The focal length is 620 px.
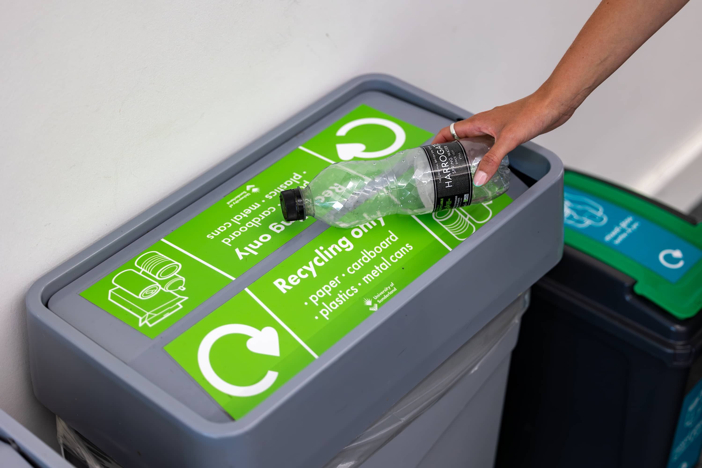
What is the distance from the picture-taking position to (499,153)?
2.50 feet

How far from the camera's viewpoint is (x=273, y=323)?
666 millimetres

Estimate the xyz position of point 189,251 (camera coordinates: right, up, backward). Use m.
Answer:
(-0.20, -0.02, -0.76)

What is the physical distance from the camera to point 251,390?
0.61 m

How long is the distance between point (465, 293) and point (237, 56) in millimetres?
429

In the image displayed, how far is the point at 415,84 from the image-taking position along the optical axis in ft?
3.66

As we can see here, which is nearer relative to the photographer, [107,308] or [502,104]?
[107,308]

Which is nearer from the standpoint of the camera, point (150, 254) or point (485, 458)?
point (150, 254)

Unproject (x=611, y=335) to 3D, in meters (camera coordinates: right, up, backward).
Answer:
(0.43, -0.17, -1.03)

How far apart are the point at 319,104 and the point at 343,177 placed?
19 centimetres

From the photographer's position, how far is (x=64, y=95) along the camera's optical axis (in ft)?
2.22

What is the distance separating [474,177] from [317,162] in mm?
224

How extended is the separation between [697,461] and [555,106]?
2.69 feet

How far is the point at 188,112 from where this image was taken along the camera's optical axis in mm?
810

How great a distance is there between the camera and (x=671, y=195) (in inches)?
79.5

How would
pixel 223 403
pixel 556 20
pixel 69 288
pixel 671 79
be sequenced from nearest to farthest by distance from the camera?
pixel 223 403
pixel 69 288
pixel 556 20
pixel 671 79

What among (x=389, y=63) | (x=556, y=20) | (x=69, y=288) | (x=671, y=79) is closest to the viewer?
(x=69, y=288)

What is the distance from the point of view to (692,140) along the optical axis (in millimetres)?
1980

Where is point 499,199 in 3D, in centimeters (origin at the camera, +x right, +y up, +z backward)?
(19, 5, -82)

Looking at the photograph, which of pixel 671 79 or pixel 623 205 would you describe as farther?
pixel 671 79

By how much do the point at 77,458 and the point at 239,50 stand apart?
574 millimetres

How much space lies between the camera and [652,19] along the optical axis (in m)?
0.78

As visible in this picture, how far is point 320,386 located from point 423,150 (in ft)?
1.07
